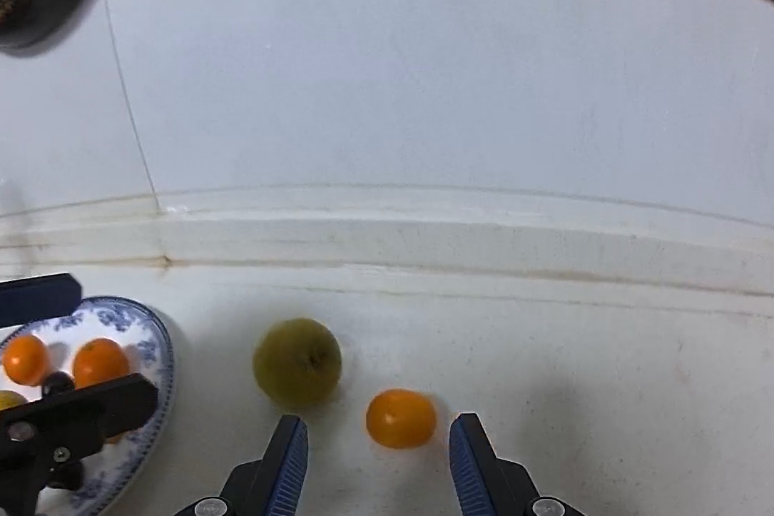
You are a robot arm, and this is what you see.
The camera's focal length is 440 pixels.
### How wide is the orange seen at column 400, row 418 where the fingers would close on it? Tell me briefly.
1.4 inches, roughly.

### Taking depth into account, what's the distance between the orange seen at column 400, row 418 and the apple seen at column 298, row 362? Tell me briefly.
It comes to 2.3 inches.

